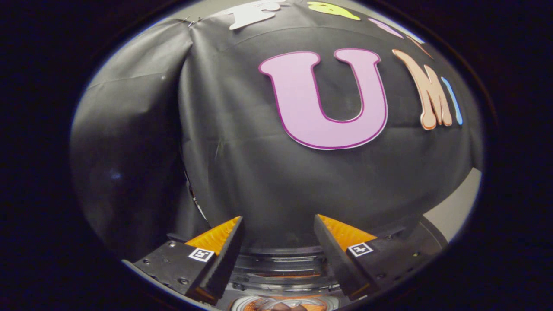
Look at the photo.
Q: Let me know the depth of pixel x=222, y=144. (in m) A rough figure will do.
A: 0.33m
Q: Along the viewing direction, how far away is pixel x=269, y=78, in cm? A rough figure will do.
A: 29cm
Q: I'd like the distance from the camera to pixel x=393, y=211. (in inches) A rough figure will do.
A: 12in
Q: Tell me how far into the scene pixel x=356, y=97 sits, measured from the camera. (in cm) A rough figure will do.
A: 27cm
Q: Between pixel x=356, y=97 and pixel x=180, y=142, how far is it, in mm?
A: 432mm
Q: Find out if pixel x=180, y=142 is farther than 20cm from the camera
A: yep
